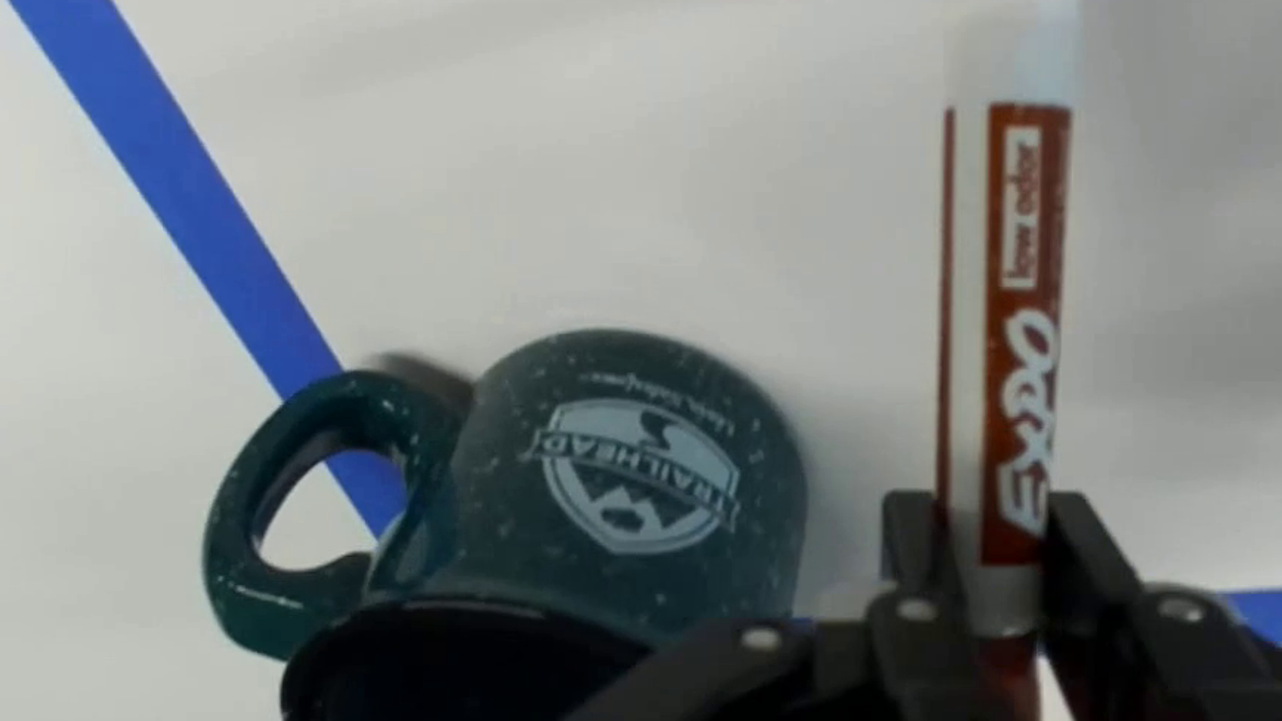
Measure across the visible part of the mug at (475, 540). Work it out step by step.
True size ≈ 12.2 cm
Endpoints: (271, 656), (755, 384)
Apparent size = √((755 - 271)² + (656 - 384)²) = 555 px
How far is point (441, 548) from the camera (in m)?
0.209
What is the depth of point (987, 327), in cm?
14.9
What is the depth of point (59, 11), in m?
0.231
